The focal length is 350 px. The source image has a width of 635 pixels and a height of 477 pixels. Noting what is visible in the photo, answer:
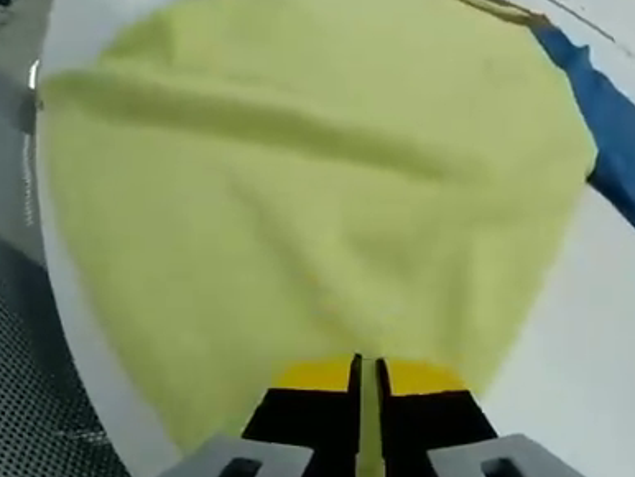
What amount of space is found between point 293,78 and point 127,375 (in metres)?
0.186

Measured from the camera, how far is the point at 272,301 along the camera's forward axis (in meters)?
0.135

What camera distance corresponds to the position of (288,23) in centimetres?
23.7

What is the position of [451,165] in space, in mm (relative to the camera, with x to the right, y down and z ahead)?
(66, -36, 161)

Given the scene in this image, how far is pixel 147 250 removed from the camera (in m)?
0.149

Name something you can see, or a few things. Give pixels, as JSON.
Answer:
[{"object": "yellow hem", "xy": [393, 351]}]

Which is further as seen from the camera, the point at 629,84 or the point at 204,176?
the point at 629,84

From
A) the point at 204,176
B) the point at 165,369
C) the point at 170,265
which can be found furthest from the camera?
the point at 204,176

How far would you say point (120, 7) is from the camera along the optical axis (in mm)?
304

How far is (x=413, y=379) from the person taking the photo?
9.3 cm

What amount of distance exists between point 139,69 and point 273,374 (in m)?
0.233

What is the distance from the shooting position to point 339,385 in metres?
0.091

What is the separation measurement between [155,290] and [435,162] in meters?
0.145

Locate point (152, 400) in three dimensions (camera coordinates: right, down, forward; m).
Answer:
(-0.068, 0.066, 0.118)

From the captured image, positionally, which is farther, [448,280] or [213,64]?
[213,64]

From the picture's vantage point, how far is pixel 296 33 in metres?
0.228

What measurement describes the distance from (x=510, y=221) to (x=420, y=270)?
5.2 centimetres

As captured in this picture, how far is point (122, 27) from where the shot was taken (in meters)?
0.271
